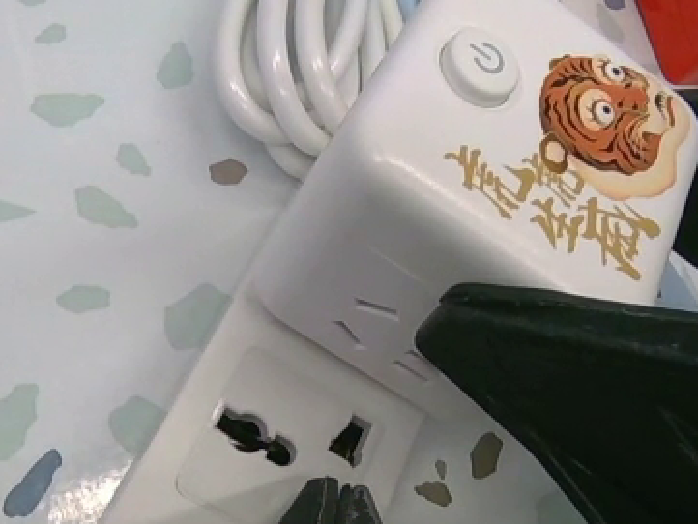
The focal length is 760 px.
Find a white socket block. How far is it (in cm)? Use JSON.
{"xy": [507, 153], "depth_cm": 11.5}
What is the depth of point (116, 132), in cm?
19.3
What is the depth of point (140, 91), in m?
0.20
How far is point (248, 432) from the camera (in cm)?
15.8
